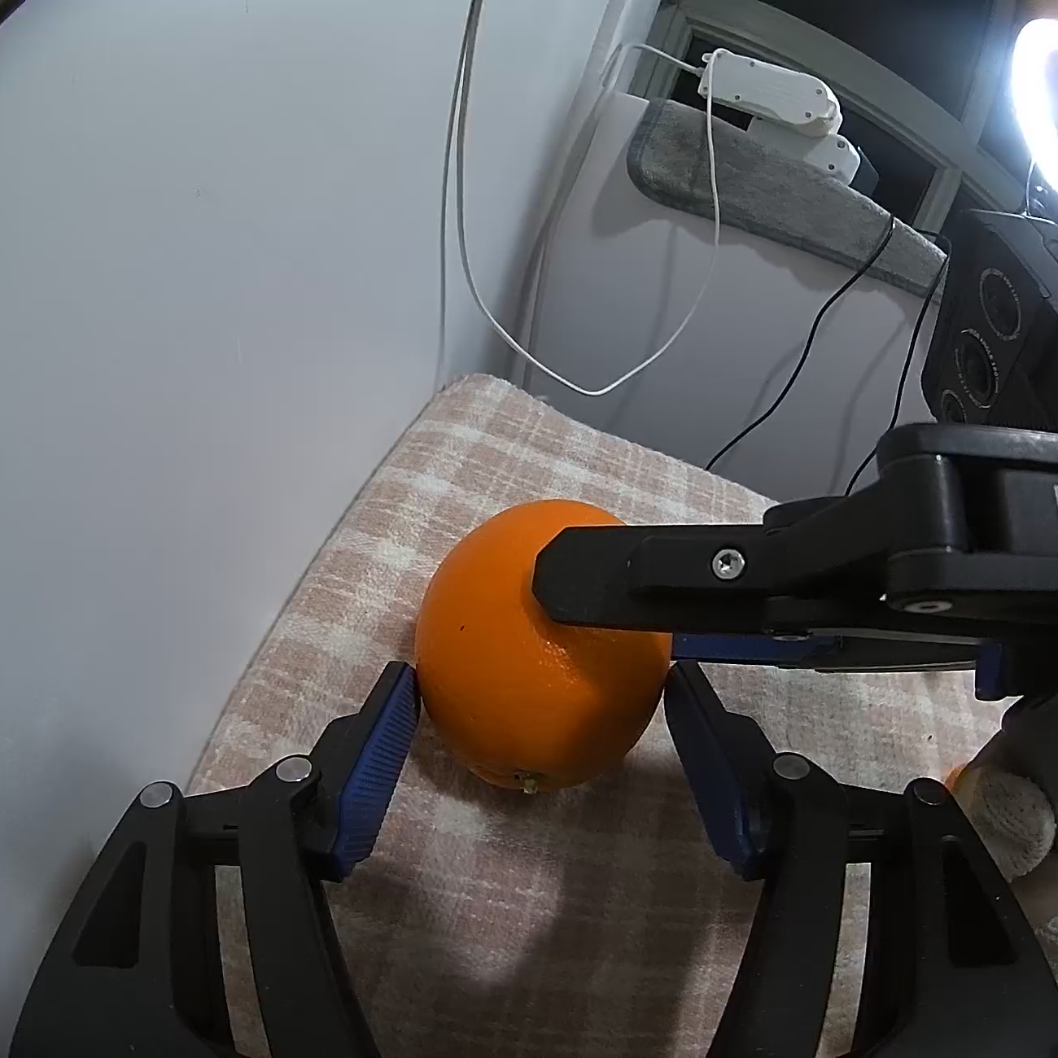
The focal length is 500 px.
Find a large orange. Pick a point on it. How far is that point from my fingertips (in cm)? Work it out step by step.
Where the fingertips would meet: pixel (541, 670), depth ≈ 13.1 cm
Large orange: pixel (536, 703), depth ≈ 10.0 cm
Ahead = object depth - fingertip depth = 10.0 - 13.1 = -3.1 cm
Right of the fingertips ≈ -0.1 cm
Down from the fingertips ≈ -0.1 cm
Straight-line distance = √(ahead² + right² + down²) = √((-3.1)² + (-0.1)² + (-0.1)²) = 3.1 cm
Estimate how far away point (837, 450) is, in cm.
42.3
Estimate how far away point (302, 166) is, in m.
0.07
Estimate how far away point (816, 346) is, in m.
0.36
